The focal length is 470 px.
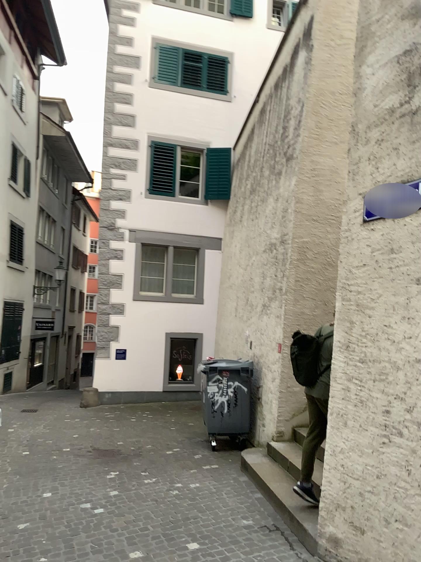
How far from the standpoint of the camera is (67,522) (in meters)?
4.36

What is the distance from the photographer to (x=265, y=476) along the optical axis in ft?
15.6

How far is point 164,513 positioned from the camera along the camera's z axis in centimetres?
447

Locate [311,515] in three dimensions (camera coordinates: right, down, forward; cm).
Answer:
(85, 201, 399)

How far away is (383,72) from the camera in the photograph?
3.61m

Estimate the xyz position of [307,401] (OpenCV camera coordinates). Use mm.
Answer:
(896, 1146, 4391)

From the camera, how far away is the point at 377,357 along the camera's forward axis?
10.8 feet

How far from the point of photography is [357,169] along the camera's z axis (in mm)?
3760

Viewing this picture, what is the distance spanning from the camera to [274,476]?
15.5ft

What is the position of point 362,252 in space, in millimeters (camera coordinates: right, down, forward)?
(1154, -206, 3596)

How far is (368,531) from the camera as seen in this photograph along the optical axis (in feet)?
10.4

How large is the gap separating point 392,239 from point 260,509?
9.37 feet

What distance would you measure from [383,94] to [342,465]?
9.24 ft

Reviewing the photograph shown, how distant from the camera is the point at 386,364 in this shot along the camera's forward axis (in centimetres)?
322
